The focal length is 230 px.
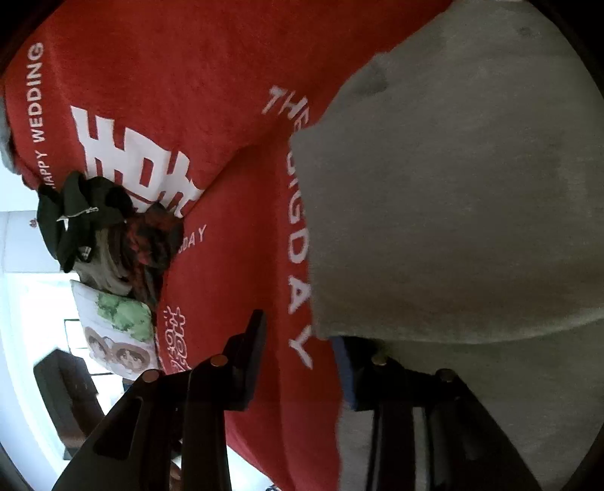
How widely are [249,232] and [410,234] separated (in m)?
0.190

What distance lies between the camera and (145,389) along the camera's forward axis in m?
0.060

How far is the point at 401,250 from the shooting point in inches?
3.80

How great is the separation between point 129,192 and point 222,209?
0.233 m

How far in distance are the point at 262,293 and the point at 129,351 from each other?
0.613 m

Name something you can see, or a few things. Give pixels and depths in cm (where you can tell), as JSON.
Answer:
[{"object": "grey cloth", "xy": [453, 211], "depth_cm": 7.8}, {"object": "white printed pillow", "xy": [117, 336], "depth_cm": 50.2}, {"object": "bright floor", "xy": [30, 302]}]

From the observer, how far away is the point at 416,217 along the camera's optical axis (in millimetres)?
91

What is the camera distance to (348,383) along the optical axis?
7.7cm

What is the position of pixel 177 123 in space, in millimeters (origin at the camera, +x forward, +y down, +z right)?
(207, -152, -138)

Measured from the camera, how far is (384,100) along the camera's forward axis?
0.105 metres

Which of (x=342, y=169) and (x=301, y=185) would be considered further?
(x=301, y=185)

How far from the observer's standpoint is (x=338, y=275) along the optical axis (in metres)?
0.122

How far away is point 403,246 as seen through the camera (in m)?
0.096

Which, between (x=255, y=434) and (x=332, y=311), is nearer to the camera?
(x=332, y=311)

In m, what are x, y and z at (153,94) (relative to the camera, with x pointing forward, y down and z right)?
(0.164, -0.173, -0.155)

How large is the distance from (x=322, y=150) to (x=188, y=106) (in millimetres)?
156

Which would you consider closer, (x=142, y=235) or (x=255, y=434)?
(x=255, y=434)

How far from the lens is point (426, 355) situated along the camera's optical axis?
3.36 inches
